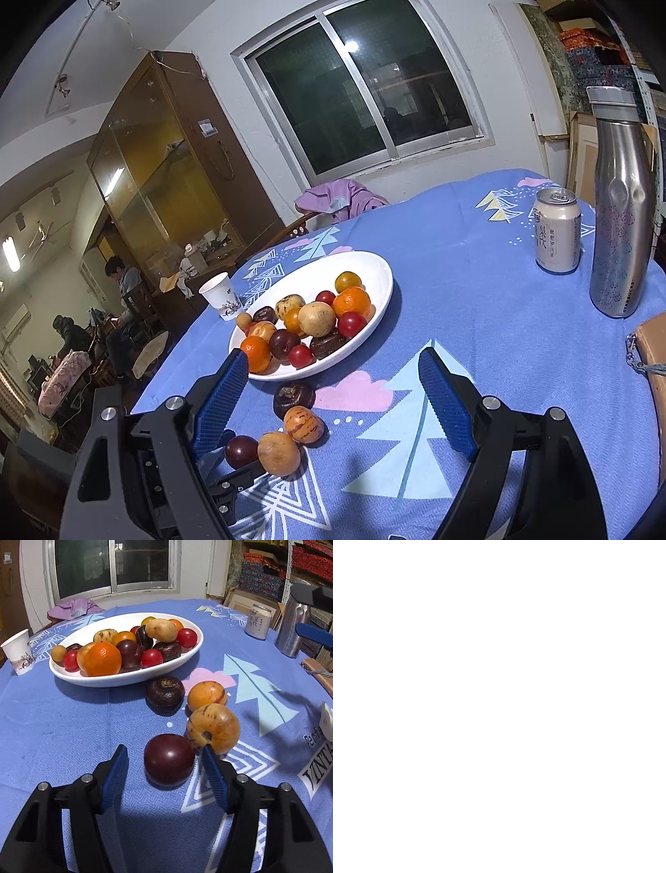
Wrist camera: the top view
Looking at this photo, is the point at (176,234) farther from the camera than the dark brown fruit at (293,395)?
Yes.
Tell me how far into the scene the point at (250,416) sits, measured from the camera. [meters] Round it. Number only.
0.27
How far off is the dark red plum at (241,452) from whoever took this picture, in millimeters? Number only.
189
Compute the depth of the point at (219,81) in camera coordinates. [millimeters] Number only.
1115
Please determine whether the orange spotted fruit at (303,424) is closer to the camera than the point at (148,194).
Yes.
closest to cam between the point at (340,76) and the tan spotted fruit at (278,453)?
tan spotted fruit at (278,453)
